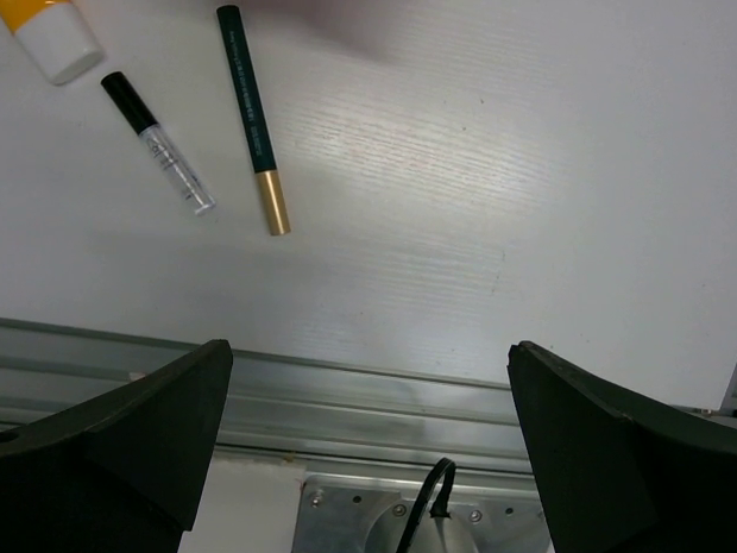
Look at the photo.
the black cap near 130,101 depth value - 26.5 centimeters
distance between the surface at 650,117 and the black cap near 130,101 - 32.8 centimeters
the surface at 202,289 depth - 30.2 centimeters
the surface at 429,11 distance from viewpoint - 28.0 centimeters
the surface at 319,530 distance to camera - 31.5 centimeters
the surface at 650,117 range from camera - 30.9 centimeters
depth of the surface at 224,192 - 29.0 centimeters
